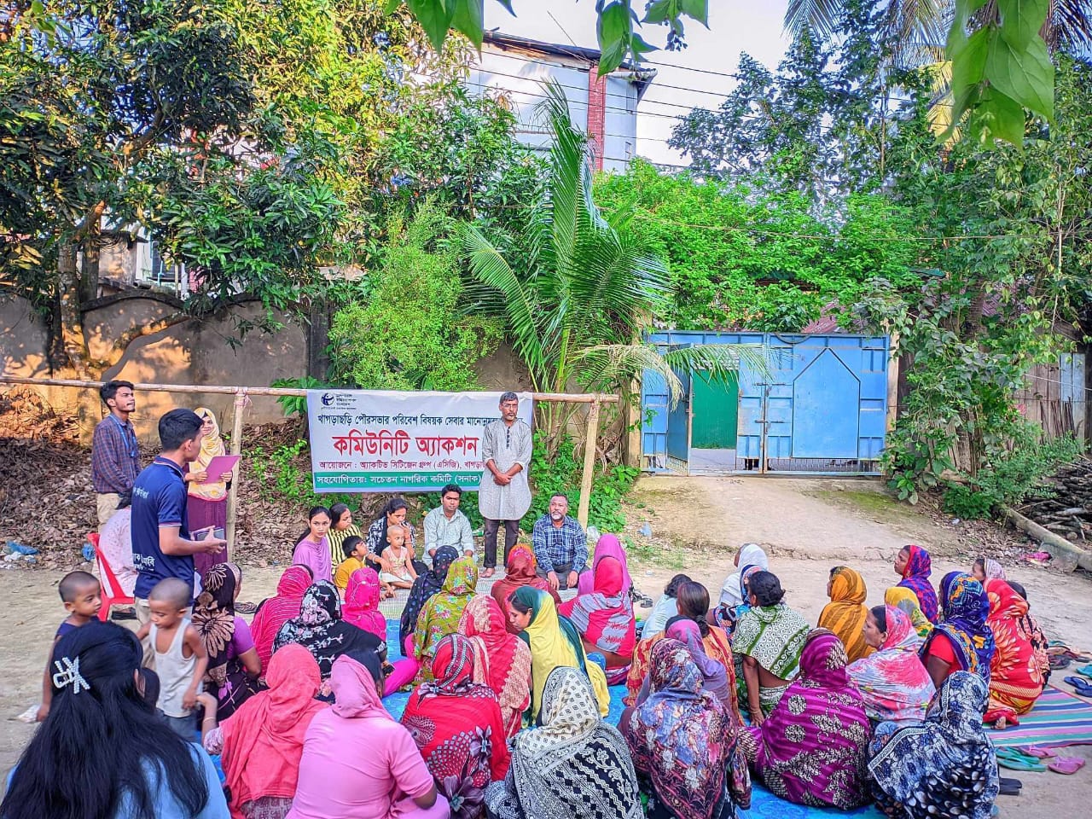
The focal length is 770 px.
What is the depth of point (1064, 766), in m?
4.094
